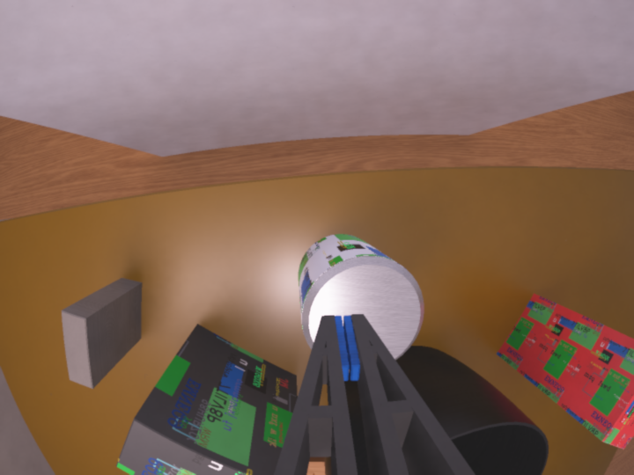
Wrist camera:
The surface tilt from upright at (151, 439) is 90 deg.
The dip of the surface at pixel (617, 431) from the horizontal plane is 0 deg.
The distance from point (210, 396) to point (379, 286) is 140 millimeters.
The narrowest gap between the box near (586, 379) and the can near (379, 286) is 174 millimeters.
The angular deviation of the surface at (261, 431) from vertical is 0 deg.
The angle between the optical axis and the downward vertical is 9 deg.
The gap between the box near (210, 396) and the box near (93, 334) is 44 millimeters.
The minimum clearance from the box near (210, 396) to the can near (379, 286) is 72 millimeters.
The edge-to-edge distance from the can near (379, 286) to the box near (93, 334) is 149 millimeters.
